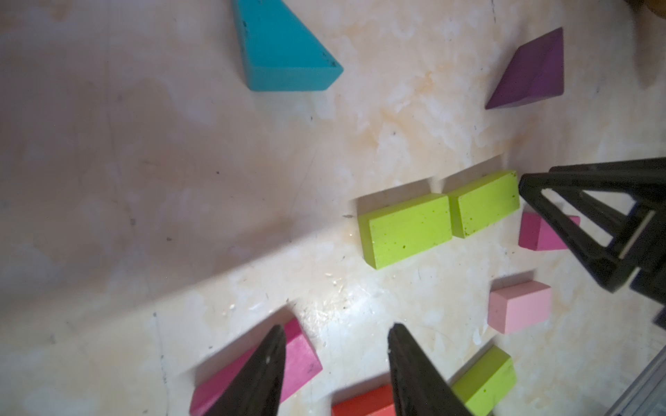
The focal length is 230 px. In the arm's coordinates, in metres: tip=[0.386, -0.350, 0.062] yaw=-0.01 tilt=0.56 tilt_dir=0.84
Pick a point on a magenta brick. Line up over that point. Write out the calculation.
Magenta brick: at (298, 357)
Where the gripper would land: (306, 292)
Gap right in the picture ≈ -0.008 m
Gap up in the picture ≈ -0.027 m
Picture right, in the arm's axes = (cos(yaw), sin(yaw)) = (cos(-0.01), sin(-0.01)) = (1.000, -0.010)
Picture up, in the arm's axes = (-sin(yaw), cos(yaw)) = (0.010, 1.000)
Move = gap right · picture right + gap up · picture up = -0.008 · (1.000, -0.010) + (-0.027) · (0.010, 1.000) = (-0.008, -0.027) m
New position = tip + move = (0.386, -0.350) + (-0.008, -0.027) = (0.378, -0.377) m
Distance to move = √((-0.008)² + (-0.027)²) = 0.028 m
Lined up before moving (within 0.02 m)? 0.028 ≥ 0.02, so no
